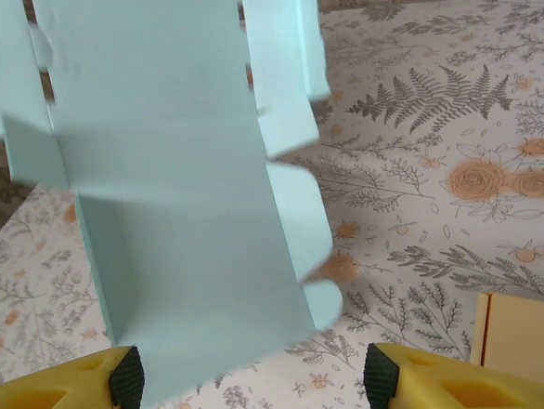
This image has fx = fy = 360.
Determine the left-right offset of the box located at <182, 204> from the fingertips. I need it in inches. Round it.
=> left by 2 in
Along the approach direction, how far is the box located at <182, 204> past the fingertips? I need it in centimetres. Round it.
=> 16 cm
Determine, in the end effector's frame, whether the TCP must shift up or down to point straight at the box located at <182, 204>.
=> down
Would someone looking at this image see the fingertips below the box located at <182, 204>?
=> yes
